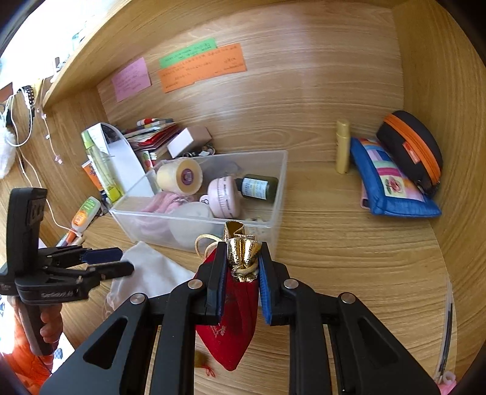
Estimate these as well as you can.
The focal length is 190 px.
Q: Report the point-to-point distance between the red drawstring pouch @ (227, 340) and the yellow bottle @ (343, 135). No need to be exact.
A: about 33 cm
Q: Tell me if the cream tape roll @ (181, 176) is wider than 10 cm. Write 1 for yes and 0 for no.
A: 0
